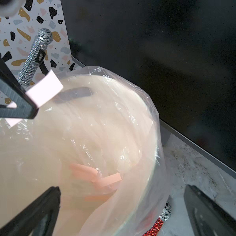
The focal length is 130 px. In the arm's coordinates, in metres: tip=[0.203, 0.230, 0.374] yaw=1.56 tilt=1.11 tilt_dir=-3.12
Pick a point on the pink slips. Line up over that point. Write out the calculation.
Pink slips: pixel (107, 179)
Spot straight below the gripper: (128, 203)
Gap right in the image: about -0.065 m
Gap up in the image: about 0.072 m
Image right, in the arm's axes = (cos(yaw), sin(yaw)) = (cos(1.56), sin(1.56)) = (0.011, 1.000)
Image up, in the arm's axes = (-sin(yaw), cos(yaw)) = (-1.000, 0.011)
Move = gap right * image right + gap up * image up = -0.065 * (0.011, 1.000) + 0.072 * (-1.000, 0.011) = (-0.073, -0.064) m
New position = tip + move = (0.203, 0.230) + (-0.073, -0.064) = (0.130, 0.166) m
Length of the move = sqrt((-0.073)^2 + (-0.064)^2) = 0.097 m
Lined up to begin with (within 0.02 m)? 0.097 >= 0.02, so no
